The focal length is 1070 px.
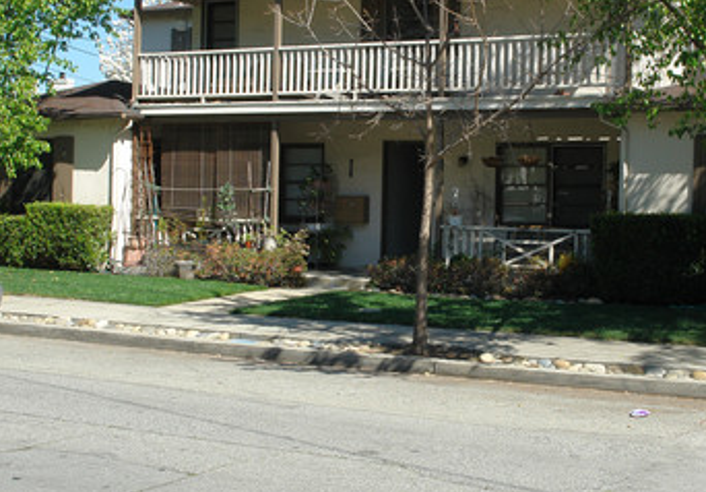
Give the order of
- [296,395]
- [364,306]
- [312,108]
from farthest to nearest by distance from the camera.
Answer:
[312,108]
[364,306]
[296,395]

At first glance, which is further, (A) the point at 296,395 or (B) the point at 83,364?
(B) the point at 83,364

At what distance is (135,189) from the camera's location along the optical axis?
21.7m

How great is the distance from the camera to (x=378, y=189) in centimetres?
2079

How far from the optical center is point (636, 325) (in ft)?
43.8

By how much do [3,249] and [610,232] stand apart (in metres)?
12.4

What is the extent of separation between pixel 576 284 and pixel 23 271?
1061cm

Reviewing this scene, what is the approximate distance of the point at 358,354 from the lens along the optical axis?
12.1m

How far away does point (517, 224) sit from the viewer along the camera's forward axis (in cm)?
1942

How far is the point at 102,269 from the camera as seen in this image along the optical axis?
21447 mm

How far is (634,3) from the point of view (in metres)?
11.8

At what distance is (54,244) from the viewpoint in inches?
843

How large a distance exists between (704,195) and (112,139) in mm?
11834

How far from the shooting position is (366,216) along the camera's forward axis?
20807mm

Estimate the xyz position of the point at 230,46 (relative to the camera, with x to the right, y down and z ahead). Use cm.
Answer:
(-254, -413, 2222)

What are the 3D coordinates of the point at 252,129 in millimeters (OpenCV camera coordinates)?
(-1904, -2238, 20591)

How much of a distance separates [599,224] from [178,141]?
927 cm

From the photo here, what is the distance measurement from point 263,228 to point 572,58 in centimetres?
944

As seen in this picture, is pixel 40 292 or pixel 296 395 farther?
pixel 40 292

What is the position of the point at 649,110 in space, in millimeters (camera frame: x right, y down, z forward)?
(3578, -1626, 12579)

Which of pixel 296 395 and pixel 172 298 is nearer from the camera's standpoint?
pixel 296 395

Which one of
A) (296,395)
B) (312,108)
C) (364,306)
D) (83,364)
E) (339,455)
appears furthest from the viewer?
(312,108)

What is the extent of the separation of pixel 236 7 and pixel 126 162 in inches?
152
